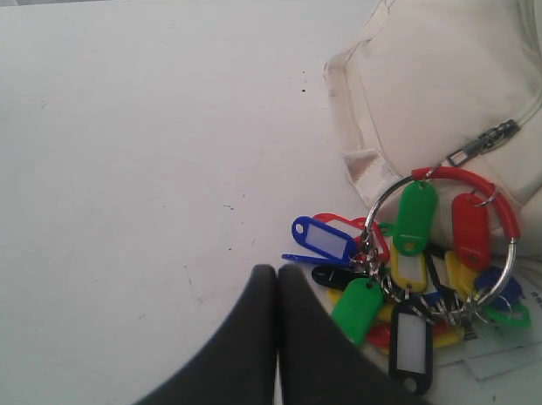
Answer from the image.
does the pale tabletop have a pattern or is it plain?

it's mostly plain, with a few small dark marks and scuffs.

Compute the norm of the vector from the key tags @ (421, 271) to the spot @ (448, 88).

12.1 cm.

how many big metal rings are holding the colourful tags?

there is one big ring.

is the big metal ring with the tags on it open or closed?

it looks closed, with the tags hanging from it.

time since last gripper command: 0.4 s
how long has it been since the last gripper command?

0.4 seconds

